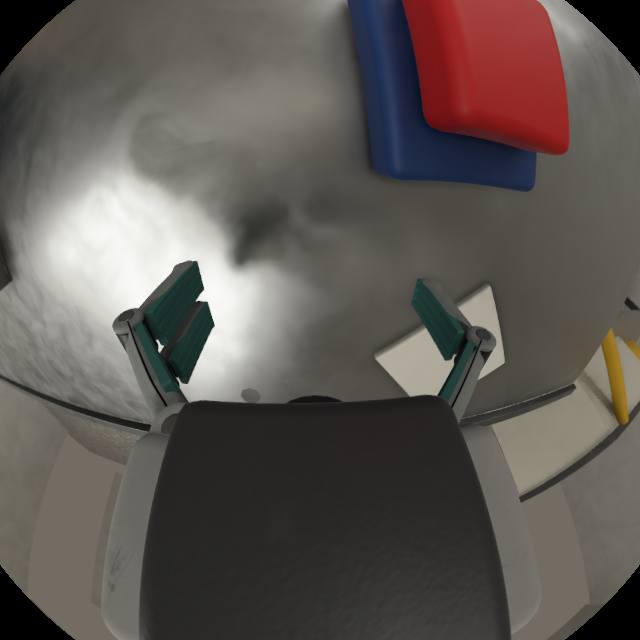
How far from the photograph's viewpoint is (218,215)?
13.4 centimetres

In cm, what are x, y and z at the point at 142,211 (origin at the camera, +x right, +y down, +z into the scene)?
(-12.2, -7.5, 12.4)

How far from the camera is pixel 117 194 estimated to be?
0.113 meters

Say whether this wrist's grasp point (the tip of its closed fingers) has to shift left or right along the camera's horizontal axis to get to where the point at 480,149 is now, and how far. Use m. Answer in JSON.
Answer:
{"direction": "right", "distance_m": 0.084}

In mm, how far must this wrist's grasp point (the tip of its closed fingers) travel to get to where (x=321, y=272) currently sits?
36

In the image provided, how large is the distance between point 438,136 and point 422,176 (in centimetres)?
2.2

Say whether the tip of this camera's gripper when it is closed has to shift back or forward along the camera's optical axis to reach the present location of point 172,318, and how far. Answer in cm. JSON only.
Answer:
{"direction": "back", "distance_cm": 3.8}

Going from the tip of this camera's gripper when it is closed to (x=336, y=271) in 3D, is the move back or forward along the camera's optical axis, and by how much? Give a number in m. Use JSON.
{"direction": "forward", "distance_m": 0.031}

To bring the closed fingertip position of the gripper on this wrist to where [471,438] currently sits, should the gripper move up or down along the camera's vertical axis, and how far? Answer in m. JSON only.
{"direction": "down", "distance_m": 0.039}

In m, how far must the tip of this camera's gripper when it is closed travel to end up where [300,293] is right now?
0.041

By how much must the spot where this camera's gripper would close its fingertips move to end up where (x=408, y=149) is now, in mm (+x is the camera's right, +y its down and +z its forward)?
(44, -59, -48)

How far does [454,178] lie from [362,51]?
8.3 centimetres

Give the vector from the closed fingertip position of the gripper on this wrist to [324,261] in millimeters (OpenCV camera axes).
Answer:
(8, -23, 26)

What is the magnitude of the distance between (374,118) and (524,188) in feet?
0.308

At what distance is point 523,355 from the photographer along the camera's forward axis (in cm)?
23.6

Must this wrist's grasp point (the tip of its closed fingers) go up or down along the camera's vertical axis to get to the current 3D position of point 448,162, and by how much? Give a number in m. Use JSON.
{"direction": "up", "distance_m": 0.058}

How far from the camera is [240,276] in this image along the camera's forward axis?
0.161m

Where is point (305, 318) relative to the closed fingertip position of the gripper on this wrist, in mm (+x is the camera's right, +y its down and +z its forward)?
(-6, 14, 54)

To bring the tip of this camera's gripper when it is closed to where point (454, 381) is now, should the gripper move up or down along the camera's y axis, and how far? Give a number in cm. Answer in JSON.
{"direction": "down", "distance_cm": 3.6}

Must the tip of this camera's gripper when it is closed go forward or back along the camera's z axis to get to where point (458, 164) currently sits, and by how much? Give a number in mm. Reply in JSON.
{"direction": "back", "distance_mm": 46}
